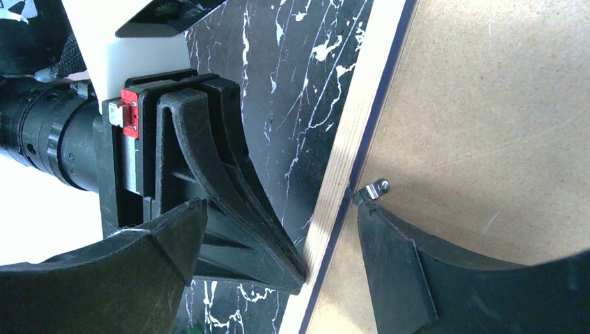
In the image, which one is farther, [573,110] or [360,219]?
[360,219]

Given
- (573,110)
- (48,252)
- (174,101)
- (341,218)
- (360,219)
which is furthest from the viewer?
(48,252)

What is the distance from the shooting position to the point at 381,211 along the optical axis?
12.1cm

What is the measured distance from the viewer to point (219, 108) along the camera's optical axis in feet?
0.49

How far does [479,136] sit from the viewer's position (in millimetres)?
114

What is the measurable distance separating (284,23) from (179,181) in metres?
0.12

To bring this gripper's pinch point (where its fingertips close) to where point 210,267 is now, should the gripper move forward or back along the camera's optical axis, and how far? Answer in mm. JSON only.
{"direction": "forward", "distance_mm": 19}

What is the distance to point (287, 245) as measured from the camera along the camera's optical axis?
169mm

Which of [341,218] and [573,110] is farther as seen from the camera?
[341,218]

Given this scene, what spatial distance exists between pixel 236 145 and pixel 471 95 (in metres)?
0.11

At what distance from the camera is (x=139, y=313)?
8.5cm

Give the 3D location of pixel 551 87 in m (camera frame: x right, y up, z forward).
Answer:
(0.084, 0.027, 0.097)

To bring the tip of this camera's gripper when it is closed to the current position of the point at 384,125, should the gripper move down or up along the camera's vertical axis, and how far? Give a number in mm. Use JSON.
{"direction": "up", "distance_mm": 39}

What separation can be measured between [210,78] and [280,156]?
76 millimetres

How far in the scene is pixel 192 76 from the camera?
146mm

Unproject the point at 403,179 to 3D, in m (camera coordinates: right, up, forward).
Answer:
(0.050, -0.004, 0.138)

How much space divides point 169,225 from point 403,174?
0.10 metres

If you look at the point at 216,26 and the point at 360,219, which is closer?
the point at 360,219

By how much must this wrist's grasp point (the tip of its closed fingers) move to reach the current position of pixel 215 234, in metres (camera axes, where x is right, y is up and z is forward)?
(-0.035, -0.017, 0.010)

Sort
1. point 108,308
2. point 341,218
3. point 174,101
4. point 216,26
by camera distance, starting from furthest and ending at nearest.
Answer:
point 216,26, point 341,218, point 174,101, point 108,308

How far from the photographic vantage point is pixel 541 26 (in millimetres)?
98

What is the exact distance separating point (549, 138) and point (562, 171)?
0.01 metres

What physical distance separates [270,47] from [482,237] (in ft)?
0.55

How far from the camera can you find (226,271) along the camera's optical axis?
0.557 ft

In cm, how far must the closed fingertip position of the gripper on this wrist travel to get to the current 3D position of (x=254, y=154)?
9.3

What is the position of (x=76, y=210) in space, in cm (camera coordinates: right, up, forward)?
(-41.4, -7.6, 56.4)

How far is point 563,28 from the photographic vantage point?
9.4cm
